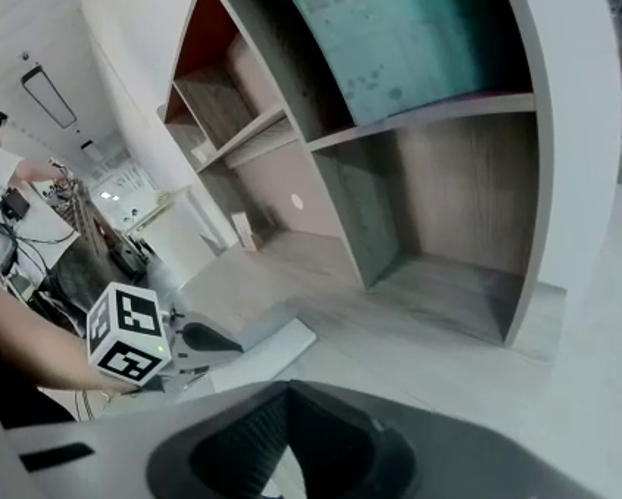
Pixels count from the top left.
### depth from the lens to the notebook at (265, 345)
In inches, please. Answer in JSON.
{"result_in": 15.6}

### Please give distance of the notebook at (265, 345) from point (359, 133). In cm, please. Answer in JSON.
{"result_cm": 37.8}

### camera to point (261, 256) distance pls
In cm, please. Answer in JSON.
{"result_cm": 72.9}

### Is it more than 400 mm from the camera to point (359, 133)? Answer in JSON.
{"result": false}

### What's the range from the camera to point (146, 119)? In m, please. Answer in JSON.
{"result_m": 1.232}

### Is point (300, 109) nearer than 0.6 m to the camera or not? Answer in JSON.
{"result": true}

